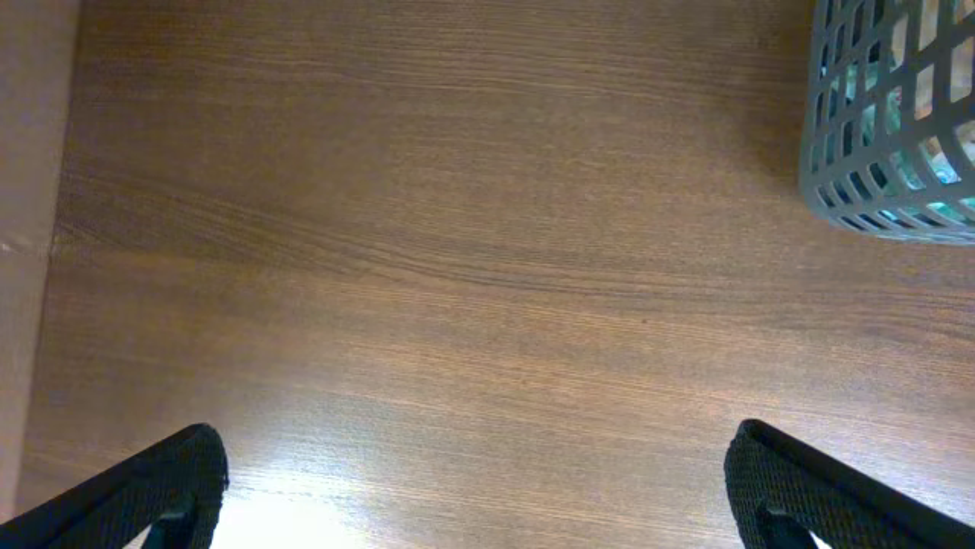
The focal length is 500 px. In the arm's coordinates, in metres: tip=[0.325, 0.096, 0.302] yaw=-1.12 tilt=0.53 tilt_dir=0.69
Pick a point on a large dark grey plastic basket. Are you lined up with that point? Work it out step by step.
Large dark grey plastic basket: at (888, 195)
Going straight down, the gripper lands at: (539, 339)
Offset right in the picture ≈ 0.190 m
Offset up in the picture ≈ 0.088 m
Picture right, in the arm's axes = (cos(yaw), sin(yaw)) = (cos(-1.12), sin(-1.12)) = (0.436, -0.900)
Picture up, in the arm's axes = (-sin(yaw), cos(yaw)) = (0.900, 0.436)
Move = offset right × picture right + offset up × picture up = 0.190 × (0.436, -0.900) + 0.088 × (0.900, 0.436) = (0.162, -0.133) m
Target = tip + move = (0.325, 0.096) + (0.162, -0.133) = (0.487, -0.037) m
Distance to move = √(0.162² + (-0.133)²) = 0.210 m
Lined up (within 0.02 m)? 0.210 ≥ 0.02, so no
